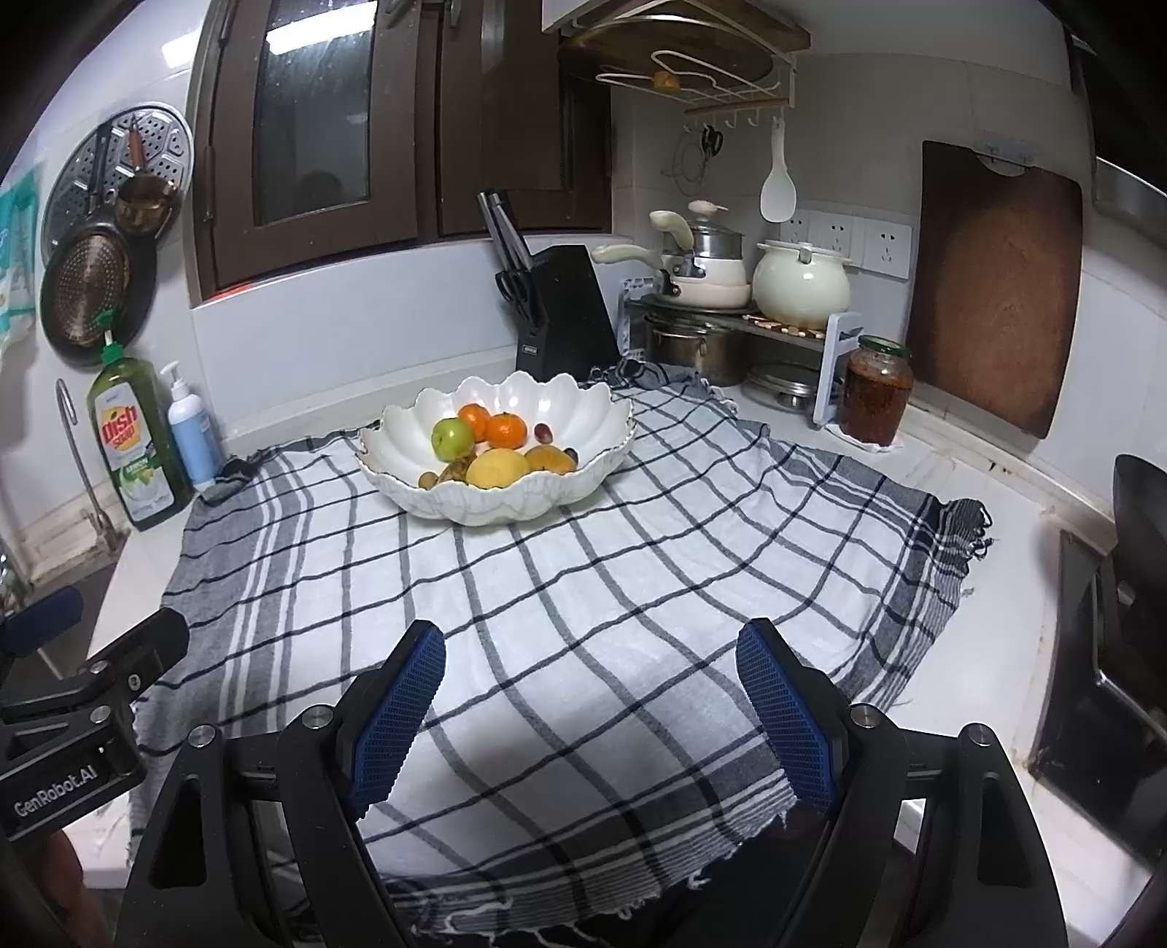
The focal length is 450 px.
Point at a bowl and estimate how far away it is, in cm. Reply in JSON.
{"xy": [575, 408], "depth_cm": 53.0}
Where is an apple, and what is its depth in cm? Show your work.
Location: (453, 437)
Opposite edges: (432, 448), (472, 428)
Apparent size = sqrt((472 - 432)**2 + (448 - 428)**2) = 45 px
True size ~ 4.9 cm
Depth = focal length * true size / apparent size = 450 * 4.9 / 45 = 49.0 cm
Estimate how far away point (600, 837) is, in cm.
20.1
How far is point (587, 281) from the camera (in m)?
0.629
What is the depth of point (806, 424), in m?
0.612
